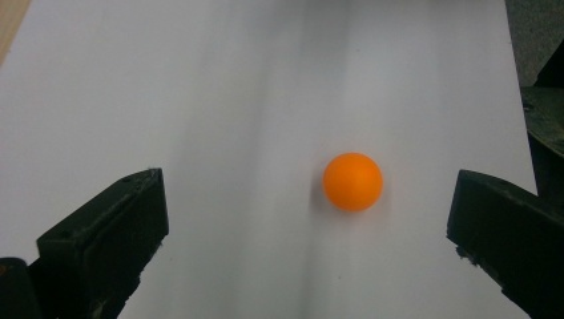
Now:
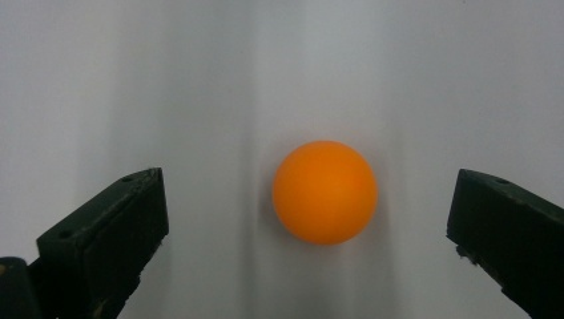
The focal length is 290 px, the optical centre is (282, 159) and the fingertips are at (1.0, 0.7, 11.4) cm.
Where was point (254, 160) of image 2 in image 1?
[305, 165]
